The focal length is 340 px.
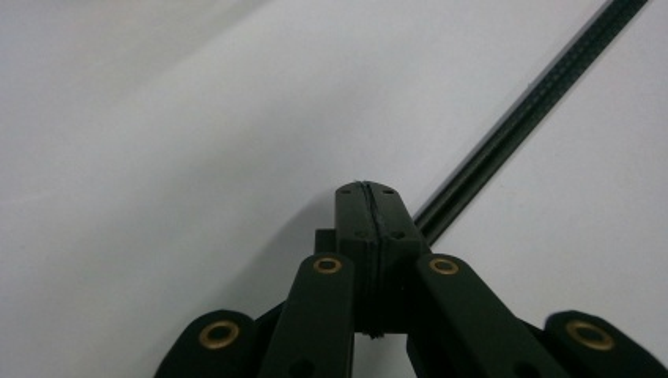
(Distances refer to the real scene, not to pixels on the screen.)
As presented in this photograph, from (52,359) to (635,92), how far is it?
0.767 ft

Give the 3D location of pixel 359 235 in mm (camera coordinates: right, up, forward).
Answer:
(6, -10, 77)

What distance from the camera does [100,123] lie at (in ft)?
0.417

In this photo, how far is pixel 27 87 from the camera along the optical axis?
0.131 meters

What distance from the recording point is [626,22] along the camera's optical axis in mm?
153

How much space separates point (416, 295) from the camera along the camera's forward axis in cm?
7.1

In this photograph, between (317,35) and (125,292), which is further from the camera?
(317,35)

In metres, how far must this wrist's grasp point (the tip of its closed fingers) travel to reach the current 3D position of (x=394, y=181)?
0.020

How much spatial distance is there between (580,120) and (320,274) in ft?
0.430

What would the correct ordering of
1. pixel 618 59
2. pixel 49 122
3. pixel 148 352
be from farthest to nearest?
1. pixel 618 59
2. pixel 49 122
3. pixel 148 352

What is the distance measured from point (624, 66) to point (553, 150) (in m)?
0.056

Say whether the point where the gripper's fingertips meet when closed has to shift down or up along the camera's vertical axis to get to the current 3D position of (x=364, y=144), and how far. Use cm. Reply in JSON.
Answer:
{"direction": "up", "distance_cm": 2.4}

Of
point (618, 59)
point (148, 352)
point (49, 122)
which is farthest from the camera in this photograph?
point (618, 59)

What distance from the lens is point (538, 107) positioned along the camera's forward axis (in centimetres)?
13.8

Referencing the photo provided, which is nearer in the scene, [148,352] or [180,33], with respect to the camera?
[148,352]

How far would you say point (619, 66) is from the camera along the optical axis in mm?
146

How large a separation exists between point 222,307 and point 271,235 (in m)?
0.028

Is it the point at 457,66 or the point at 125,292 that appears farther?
the point at 457,66

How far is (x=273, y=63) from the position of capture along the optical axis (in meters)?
0.139

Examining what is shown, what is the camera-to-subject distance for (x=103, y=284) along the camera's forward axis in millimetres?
110

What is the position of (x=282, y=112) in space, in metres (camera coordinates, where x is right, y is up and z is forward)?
(-0.020, 0.030, 0.132)

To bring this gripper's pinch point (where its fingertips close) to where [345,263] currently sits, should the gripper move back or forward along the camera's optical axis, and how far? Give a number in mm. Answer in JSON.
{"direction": "back", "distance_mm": 44}

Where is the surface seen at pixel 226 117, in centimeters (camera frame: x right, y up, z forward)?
(-4.1, 2.7, 13.0)

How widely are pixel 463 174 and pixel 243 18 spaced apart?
0.111m

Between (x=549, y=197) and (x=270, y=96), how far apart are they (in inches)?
4.40

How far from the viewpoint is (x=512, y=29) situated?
0.491 feet

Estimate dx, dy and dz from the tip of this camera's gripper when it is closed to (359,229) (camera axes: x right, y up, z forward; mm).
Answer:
(-4, -2, -34)
